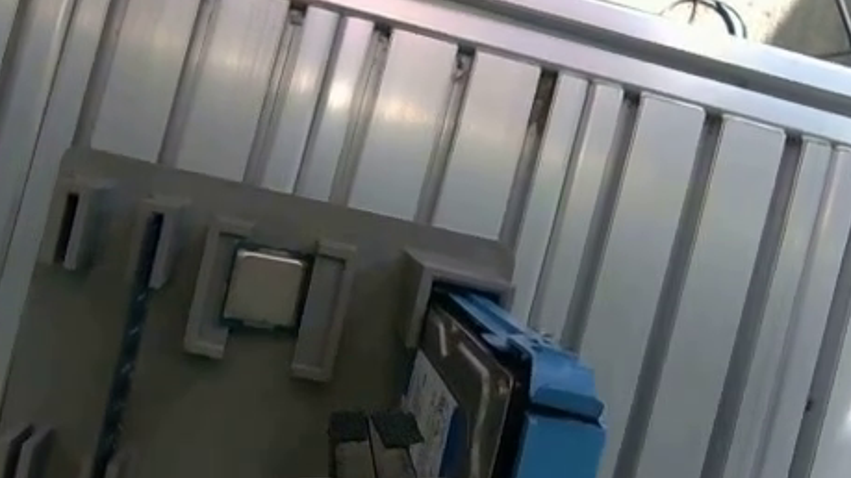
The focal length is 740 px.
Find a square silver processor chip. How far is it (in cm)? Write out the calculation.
Position in the image: (264, 299)
Edges: (258, 327), (273, 250)
Size in the image = sqrt((273 - 258)**2 + (327 - 250)**2) = 78 px
Physical size ~ 3.4 cm
Distance = focal length * physical size / size in the image = 740 * 3.4 / 78 = 32.3 cm
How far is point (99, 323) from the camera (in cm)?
32.2
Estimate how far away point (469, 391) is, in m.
0.208
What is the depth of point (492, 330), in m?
0.225
